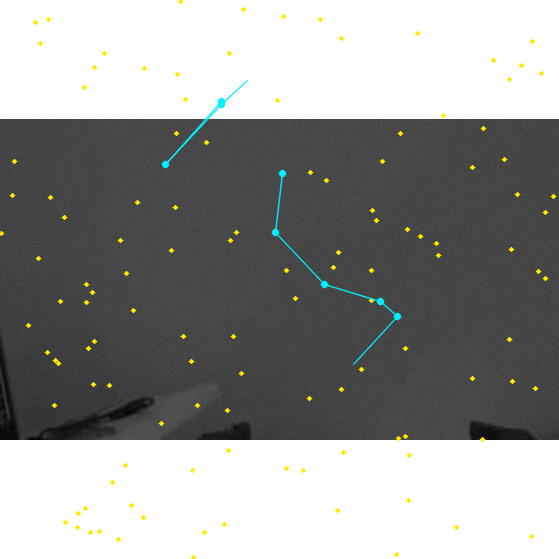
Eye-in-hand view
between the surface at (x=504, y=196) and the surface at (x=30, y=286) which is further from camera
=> surface at (x=30, y=286)
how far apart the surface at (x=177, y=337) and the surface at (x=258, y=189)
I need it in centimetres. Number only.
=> 25.7
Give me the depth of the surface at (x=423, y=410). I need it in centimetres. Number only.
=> 74.7
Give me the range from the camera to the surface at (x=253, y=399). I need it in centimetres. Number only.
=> 82.1
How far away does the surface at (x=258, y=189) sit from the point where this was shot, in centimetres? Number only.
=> 77.6
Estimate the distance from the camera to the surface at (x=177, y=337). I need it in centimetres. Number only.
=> 84.5
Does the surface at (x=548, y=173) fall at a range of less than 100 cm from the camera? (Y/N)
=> Y
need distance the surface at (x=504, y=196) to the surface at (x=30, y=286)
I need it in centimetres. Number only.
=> 73.0
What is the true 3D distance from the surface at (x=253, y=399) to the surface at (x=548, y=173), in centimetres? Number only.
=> 51.2
